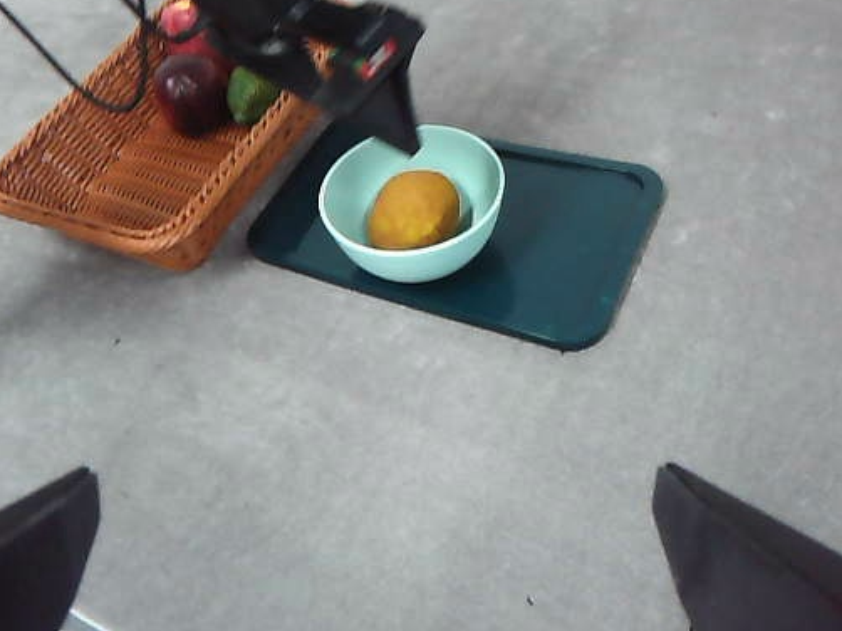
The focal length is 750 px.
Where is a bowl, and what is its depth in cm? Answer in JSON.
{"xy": [453, 151], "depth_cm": 51.5}
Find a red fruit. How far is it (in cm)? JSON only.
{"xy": [188, 83], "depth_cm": 59.4}
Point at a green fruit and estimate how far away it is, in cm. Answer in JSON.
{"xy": [252, 93], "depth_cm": 58.6}
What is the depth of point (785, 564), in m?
0.088
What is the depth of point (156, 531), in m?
0.430
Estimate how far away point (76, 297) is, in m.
0.556
